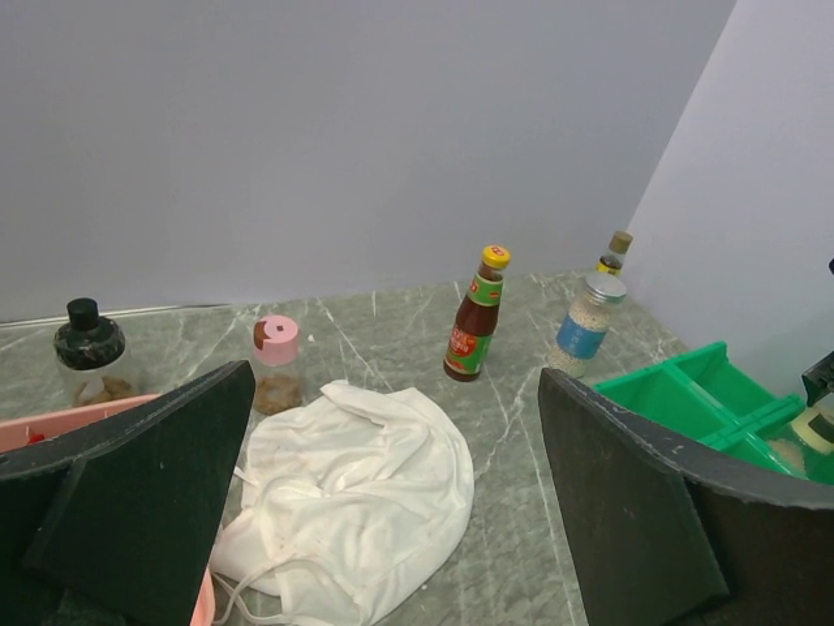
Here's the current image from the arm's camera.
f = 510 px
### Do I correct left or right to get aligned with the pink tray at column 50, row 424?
Left, no doubt.

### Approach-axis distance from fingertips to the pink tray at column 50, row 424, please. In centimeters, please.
About 12.4 centimeters.

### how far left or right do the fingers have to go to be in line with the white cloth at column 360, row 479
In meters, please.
For the white cloth at column 360, row 479: 0.052 meters left.

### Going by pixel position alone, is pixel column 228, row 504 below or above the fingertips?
Pixel column 228, row 504 appears below the fingertips in the photo.

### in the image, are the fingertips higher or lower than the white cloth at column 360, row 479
In the image, the fingertips appear higher than the white cloth at column 360, row 479.

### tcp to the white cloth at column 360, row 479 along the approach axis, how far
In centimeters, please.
Something like 12.2 centimeters.

